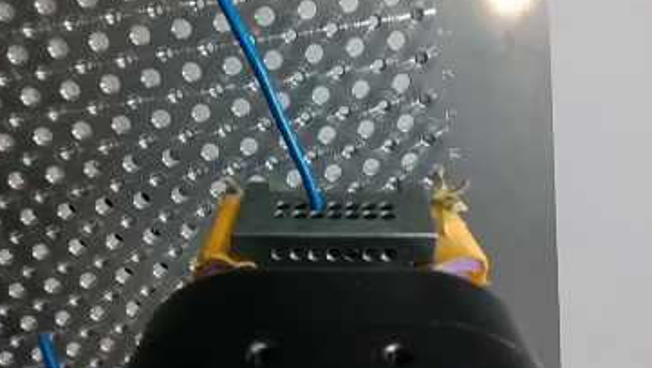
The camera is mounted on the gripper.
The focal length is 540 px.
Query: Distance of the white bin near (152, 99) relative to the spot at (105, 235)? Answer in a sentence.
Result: I can't tell, because I don't see any white bin.
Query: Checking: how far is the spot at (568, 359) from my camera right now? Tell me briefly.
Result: Roughly 32.3 centimetres from the viewpoint.
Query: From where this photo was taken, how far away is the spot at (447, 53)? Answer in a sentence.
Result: That's 26.0 centimetres.
